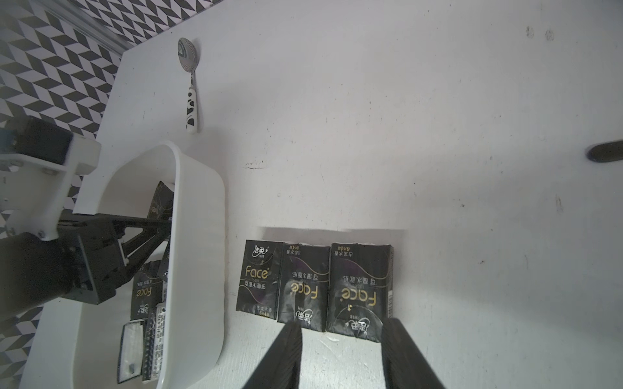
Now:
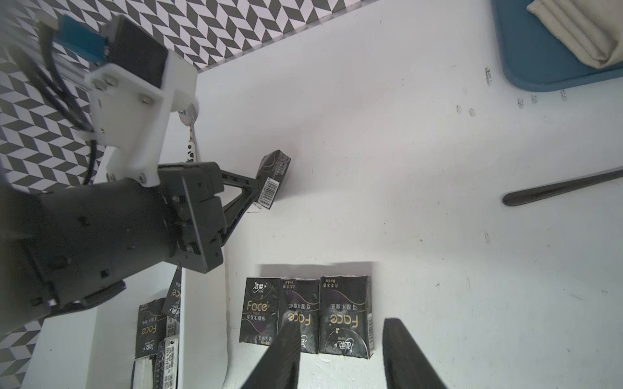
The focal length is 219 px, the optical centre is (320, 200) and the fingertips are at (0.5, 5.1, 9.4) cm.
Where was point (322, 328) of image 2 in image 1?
[331, 303]
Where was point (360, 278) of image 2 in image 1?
[381, 248]
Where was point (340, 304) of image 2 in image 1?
[355, 277]
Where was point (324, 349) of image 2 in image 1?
[332, 328]
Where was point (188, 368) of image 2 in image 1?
[177, 338]
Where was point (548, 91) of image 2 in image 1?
out of view
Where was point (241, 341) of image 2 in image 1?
[238, 310]
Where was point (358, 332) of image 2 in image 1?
[375, 311]
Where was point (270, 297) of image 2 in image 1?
[271, 263]
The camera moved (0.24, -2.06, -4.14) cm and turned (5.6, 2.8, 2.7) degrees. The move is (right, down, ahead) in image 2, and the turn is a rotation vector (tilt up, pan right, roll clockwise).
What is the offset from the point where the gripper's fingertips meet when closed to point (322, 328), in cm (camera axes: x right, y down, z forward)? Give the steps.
Match in image 1: (331, 303)
Lens distortion: small
With the camera's turn undone = (331, 303) rotated by (-5.6, -2.8, -2.7) degrees = (326, 330)
Disparity in x = 326 − 322 = 4 px, too small to triangulate
Estimated depth ≈ 19.5 cm
Right of the camera ≈ 0.2 cm
Down from the camera ≈ 10.6 cm
From the fingertips = (right, down, depth) − fingertips = (0.2, 10.6, 19.5) − (0.5, 5.1, 9.4) = (-0.3, 5.5, 10.1) cm
Would the fingertips close on that exact spot? no
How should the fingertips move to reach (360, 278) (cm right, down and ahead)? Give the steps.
Match in image 1: (381, 248)
Lens distortion: small
With the camera's turn undone = (381, 248) rotated by (-5.6, -2.8, -2.7) degrees = (374, 267)
Disparity in x = 374 − 360 = 14 px
Pixels from centre = 374 − 320 = 54 px
Depth = (focal length × move right − pixels from centre × move ahead) ÷ disparity = (219 × 0.24 − 54 × (-4.14)) ÷ 14 = (52.56 − (-223.56)) ÷ 14 = 276.12 ÷ 14 = 19.7 cm
Right of the camera ≈ 3.6 cm
Down from the camera ≈ 6.6 cm
From the fingertips = (right, down, depth) − fingertips = (3.6, 6.6, 19.7) − (0.5, 5.1, 9.4) = (3.1, 1.5, 10.3) cm
Would the fingertips close on that exact spot? no
